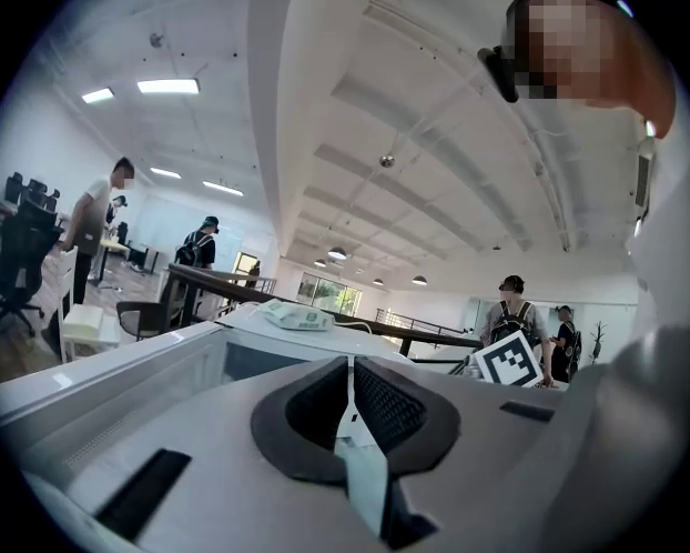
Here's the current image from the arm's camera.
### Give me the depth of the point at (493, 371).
Around 13.5 cm.

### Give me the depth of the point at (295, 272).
Around 652.0 cm.

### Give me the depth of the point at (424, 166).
Around 258.2 cm.

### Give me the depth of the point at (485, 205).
Around 264.4 cm.

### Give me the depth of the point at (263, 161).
Around 143.9 cm.

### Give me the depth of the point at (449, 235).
Around 456.3 cm.

